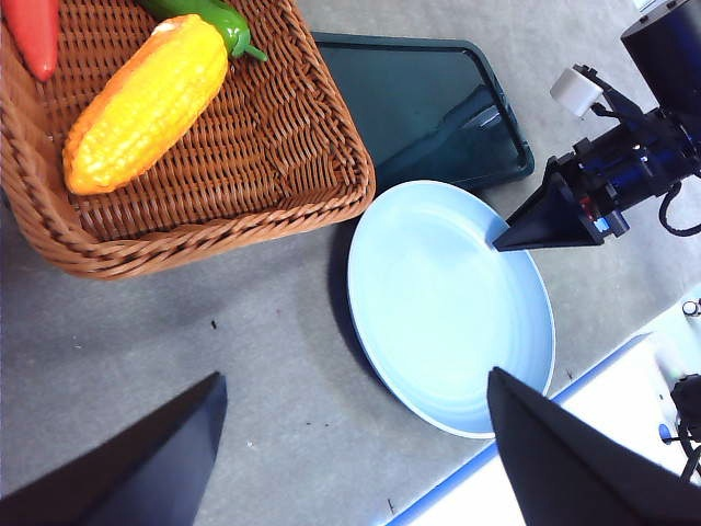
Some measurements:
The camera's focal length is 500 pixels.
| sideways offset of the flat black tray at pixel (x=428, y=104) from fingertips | right 7 cm |
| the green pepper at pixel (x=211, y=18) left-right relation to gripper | left |
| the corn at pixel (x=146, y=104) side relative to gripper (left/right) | left |
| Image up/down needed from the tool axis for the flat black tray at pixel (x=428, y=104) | up |
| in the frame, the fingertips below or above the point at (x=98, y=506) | above |
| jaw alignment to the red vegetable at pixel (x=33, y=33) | left 18 cm; up 9 cm |
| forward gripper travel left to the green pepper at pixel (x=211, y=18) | 25 cm |
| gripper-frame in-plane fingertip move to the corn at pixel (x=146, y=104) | left 11 cm; up 6 cm |
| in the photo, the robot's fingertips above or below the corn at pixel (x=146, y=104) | below |
